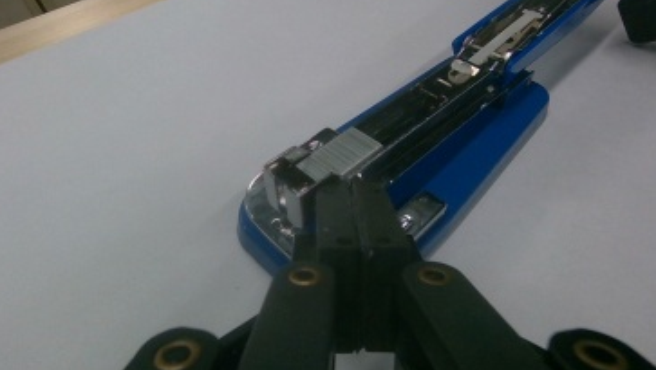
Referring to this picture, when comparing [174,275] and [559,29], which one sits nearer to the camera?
[174,275]

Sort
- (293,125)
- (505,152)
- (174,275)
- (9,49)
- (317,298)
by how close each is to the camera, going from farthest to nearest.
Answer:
(9,49), (293,125), (505,152), (174,275), (317,298)

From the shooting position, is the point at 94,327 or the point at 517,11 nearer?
the point at 94,327

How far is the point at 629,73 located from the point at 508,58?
87 mm

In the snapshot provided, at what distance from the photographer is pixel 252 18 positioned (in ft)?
0.757

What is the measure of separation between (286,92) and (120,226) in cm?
9.4

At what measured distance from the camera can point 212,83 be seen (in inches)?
7.54

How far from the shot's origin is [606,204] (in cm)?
14.1

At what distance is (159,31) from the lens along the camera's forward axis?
22.4 centimetres

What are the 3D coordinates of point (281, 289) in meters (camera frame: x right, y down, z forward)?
(-0.008, 0.018, 0.065)

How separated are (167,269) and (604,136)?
0.175 meters

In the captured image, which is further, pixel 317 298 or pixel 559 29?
pixel 559 29

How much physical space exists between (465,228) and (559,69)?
11.0cm

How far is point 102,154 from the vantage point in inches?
6.37

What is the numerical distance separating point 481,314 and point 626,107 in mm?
162

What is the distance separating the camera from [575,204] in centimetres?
14.2

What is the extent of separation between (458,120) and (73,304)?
0.140 metres

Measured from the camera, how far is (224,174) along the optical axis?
153 mm

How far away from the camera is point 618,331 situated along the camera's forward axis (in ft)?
0.372

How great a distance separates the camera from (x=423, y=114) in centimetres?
12.8

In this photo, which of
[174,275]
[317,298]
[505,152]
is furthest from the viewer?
[505,152]

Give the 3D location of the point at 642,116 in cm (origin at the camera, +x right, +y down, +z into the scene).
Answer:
(13.2, -2.9, 17.1)

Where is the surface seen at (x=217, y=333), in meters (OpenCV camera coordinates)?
(-0.032, 0.044, 0.113)
